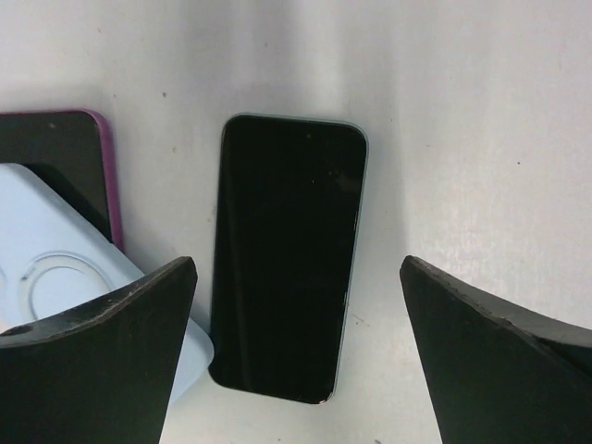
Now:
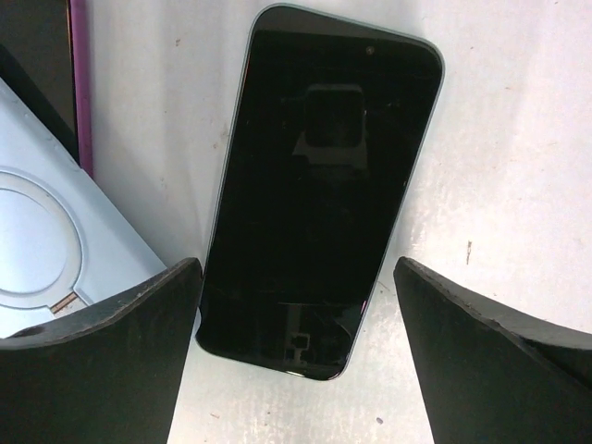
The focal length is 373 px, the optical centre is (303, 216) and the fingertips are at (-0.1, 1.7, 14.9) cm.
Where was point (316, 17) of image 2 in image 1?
[267, 119]
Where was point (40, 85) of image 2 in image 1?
[83, 193]
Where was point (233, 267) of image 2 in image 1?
[231, 311]
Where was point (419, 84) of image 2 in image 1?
[350, 154]
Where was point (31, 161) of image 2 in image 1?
[76, 244]
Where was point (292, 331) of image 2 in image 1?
[285, 361]
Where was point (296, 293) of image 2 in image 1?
[283, 328]
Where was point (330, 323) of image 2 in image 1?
[314, 352]
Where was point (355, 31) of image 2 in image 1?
[296, 124]
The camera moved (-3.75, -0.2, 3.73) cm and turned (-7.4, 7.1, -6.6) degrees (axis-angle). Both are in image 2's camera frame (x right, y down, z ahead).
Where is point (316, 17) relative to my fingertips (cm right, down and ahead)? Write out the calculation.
Match in image 1: (267, 119)
Lens distortion: small
Without the rotation = (267, 119) rotated by (7.4, -7.1, 6.6) degrees = (232, 57)
Parallax in x = 232 − 316 = -84 px
Pixels from centre = 232 − 303 = -71 px
Depth = (focal length × move right − pixels from centre × move ahead) / parallax = (373 × (-3.75) − (-71) × 3.73) / (-84) = (-1398.75 − (-264.83)) / (-84) = -1133.92 / (-84) = 13.5 cm
Right of the camera = (x − centre x) × depth / focal length = (316 − 303) × 13.5 / 373 = 0.5 cm
Down from the camera = (y − centre y) × depth / focal length = (17 − 216) × 13.5 / 373 = -7.2 cm
Offset = (right, down, depth) − fingertips = (0.5, -7.2, 13.5) − (-0.1, 1.7, 14.9) = (0.6, -8.9, -1.4) cm
Between the fingers? no
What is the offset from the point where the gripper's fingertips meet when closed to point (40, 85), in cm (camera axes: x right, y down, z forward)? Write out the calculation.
Match in image 1: (83, 193)
Lens distortion: small
Without the rotation = (83, 193) rotated by (7.4, -7.1, 6.6) degrees = (17, 109)
Parallax in y = 109 − 85 = 24 px
Pixels from centre = 109 − 216 = -107 px
Depth = (focal length × move down − pixels from centre × move ahead) / parallax = (373 × (-0.2) − (-107) × 3.73) / 24 = (-74.6 − (-399.11)) / 24 = 324.51 / 24 = 13.5 cm
Right of the camera ≈ -9.7 cm
Down from the camera ≈ -4.8 cm
Offset = (right, down, depth) − fingertips = (-9.7, -4.8, 13.5) − (-0.1, 1.7, 14.9) = (-9.6, -6.5, -1.4) cm
Between the fingers? no
